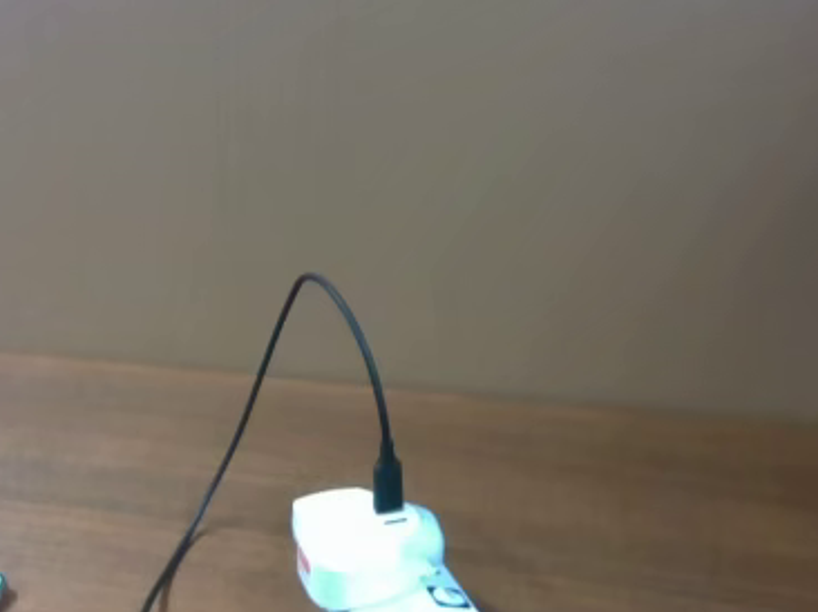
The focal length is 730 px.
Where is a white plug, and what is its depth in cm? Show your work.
Location: (367, 555)
Edges: (298, 557), (441, 533)
Size in pixels = √((441 − 298)² + (557 − 533)²) = 145 px
True size ≈ 7.0 cm
Distance from the camera = focal length × true size ÷ size in pixels = 730 × 7.0 ÷ 145 = 35.2 cm
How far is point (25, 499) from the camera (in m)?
0.469
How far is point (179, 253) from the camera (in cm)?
63.8
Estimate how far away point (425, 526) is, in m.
0.354
